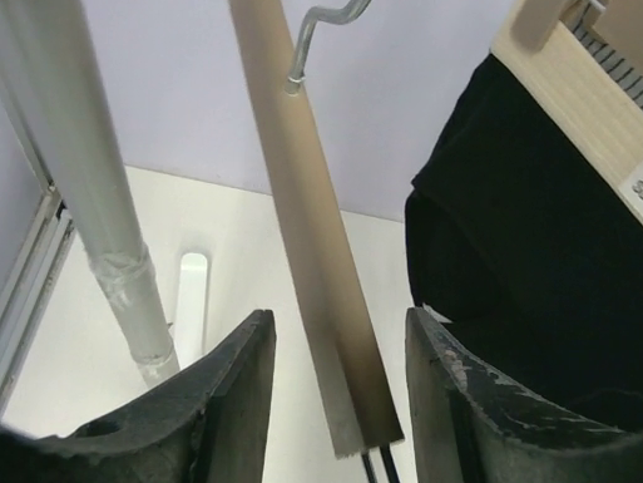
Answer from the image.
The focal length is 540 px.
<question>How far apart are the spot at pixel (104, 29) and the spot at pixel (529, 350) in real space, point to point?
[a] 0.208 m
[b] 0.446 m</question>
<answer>b</answer>
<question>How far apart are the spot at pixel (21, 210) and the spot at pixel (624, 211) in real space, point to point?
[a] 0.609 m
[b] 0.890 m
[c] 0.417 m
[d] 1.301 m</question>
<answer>a</answer>
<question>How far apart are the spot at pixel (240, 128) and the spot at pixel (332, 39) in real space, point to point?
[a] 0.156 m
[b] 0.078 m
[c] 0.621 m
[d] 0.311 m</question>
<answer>a</answer>
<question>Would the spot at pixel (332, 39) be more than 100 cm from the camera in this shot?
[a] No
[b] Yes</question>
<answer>a</answer>
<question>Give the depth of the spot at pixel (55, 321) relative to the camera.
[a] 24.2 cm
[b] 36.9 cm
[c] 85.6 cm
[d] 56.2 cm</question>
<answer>d</answer>
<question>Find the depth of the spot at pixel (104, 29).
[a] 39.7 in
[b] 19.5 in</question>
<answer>b</answer>
